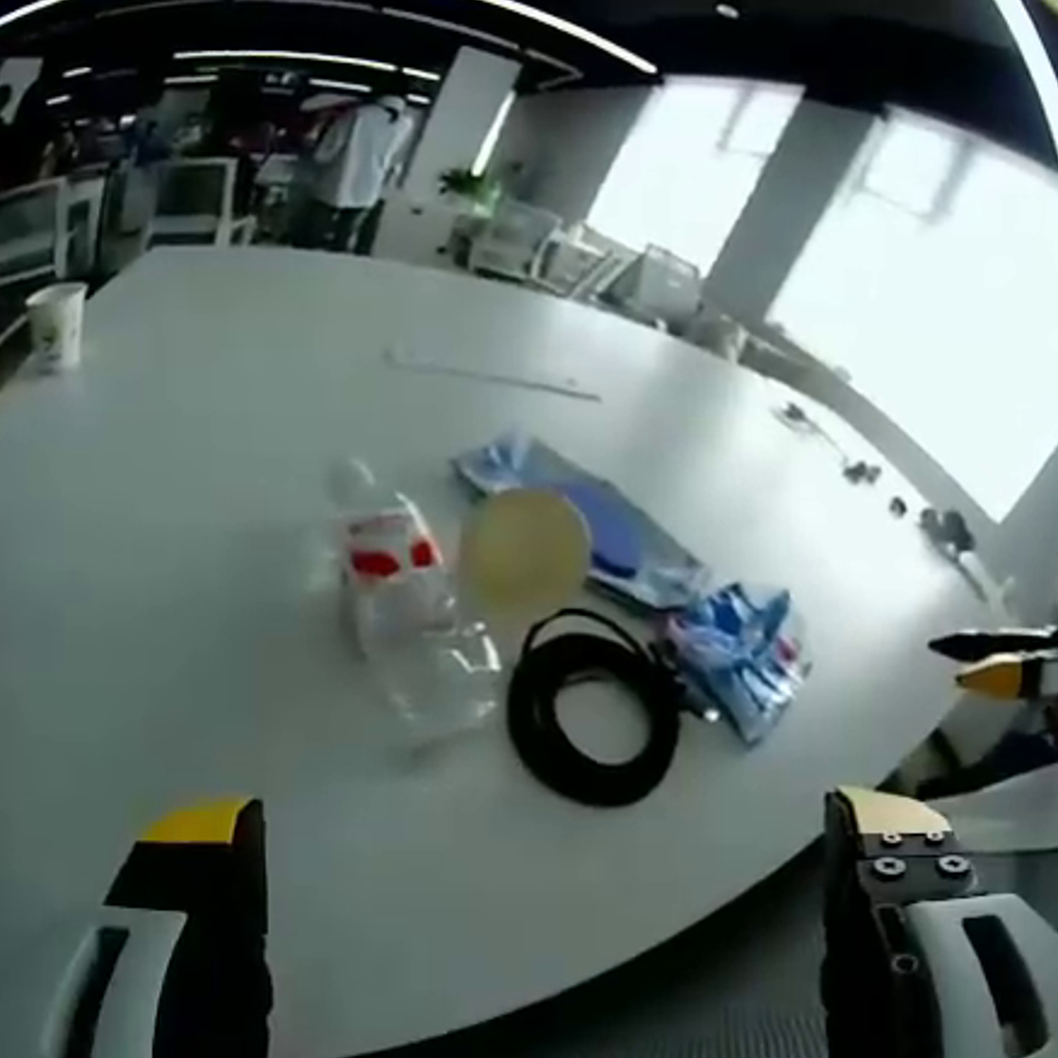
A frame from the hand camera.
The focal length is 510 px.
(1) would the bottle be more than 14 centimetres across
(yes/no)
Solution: No.
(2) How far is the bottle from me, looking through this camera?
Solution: 27.1 centimetres.
